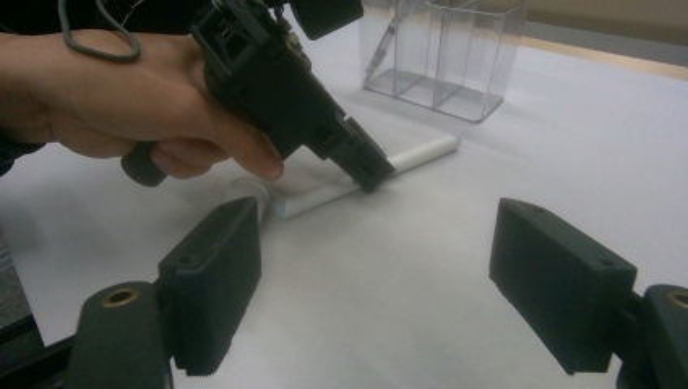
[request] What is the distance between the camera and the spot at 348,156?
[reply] 0.195 metres
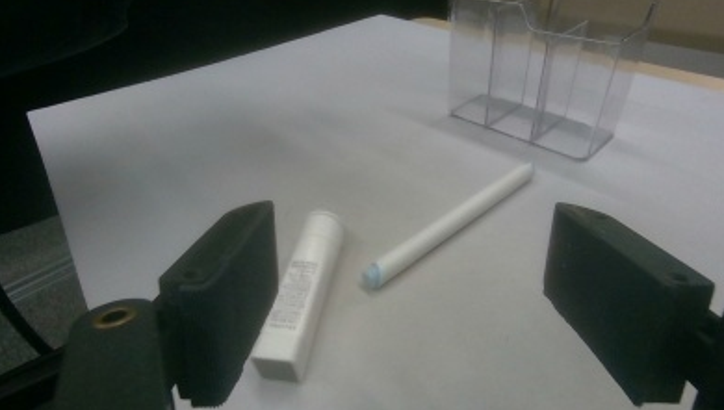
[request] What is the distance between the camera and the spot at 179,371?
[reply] 0.069 metres
